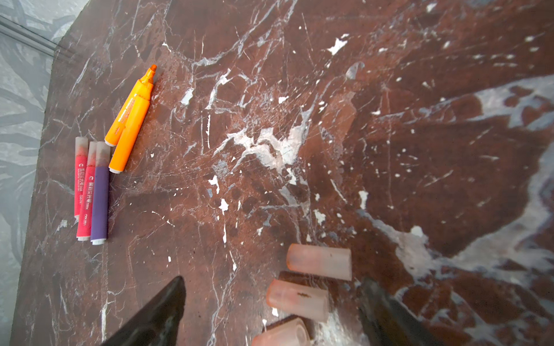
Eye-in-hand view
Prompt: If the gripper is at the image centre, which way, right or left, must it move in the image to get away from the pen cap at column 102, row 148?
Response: right

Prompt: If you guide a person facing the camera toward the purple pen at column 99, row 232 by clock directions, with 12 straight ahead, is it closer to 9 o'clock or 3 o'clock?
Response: 3 o'clock

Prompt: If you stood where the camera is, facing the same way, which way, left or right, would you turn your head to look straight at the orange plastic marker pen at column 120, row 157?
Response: left

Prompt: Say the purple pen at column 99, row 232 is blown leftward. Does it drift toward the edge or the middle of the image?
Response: the edge

